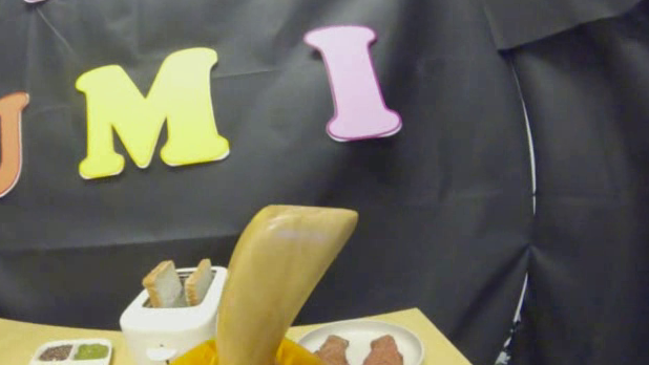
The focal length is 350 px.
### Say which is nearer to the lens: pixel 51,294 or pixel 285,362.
Should be pixel 285,362.

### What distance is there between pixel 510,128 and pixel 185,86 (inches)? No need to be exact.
They're about 32 in apart.

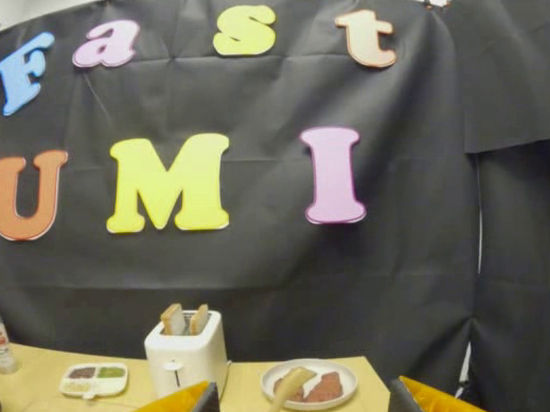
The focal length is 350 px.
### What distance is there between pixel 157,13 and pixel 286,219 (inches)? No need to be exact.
They're about 38 in apart.

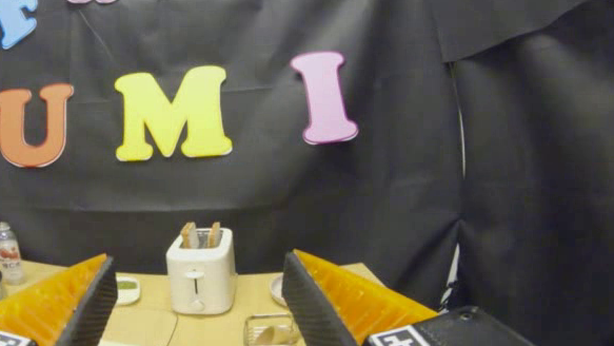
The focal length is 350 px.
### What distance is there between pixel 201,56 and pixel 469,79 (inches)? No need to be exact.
They're about 35 in apart.

